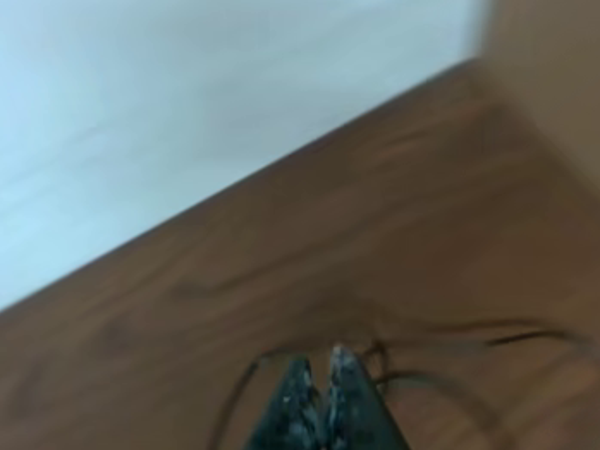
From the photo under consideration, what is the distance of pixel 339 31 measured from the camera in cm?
48.7

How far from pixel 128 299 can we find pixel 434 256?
0.291 m

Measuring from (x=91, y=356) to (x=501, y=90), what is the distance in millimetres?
475

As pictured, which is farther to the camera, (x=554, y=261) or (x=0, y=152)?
(x=554, y=261)

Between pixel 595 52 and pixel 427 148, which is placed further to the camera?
pixel 427 148

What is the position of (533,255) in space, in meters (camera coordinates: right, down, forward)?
(0.215, 0.028, 0.509)

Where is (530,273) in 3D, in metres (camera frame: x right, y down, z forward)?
(0.208, 0.044, 0.500)

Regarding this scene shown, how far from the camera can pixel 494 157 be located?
22.14 inches

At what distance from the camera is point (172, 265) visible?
0.545 m

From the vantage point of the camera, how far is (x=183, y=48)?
1.347ft

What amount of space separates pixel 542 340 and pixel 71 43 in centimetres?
43.0

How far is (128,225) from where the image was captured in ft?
1.739

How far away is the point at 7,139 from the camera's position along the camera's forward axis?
0.387 metres

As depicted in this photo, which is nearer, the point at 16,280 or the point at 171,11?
the point at 171,11

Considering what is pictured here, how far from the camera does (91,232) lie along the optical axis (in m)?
0.509

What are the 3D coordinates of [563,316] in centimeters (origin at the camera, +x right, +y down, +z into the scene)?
(22.8, 8.0, 47.9)

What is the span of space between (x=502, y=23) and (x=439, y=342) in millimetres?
299

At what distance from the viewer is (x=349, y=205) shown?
0.555 meters

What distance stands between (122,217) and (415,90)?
339 millimetres

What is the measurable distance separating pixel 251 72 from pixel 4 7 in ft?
0.644

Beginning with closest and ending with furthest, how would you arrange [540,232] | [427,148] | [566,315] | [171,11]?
[171,11] → [566,315] → [540,232] → [427,148]

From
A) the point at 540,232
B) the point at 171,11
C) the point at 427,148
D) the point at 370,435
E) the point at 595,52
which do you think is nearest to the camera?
the point at 370,435

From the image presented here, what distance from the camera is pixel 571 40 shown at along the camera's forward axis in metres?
0.447
